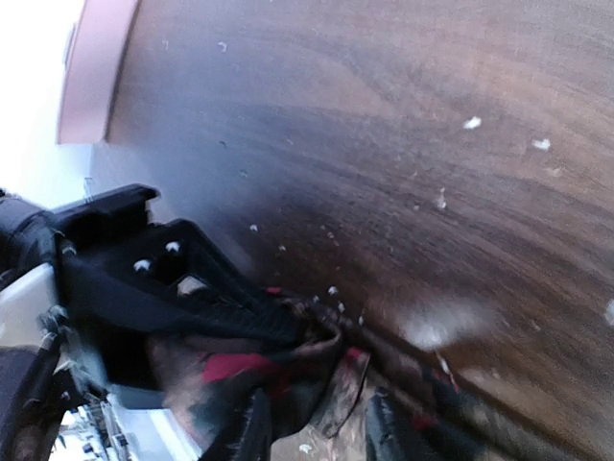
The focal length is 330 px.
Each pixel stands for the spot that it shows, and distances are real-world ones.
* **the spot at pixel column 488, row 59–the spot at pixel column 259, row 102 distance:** 10.8 cm
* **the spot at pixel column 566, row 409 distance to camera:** 6.3 cm
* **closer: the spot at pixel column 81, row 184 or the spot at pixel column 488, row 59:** The spot at pixel column 488, row 59
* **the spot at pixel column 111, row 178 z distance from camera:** 39.4 cm
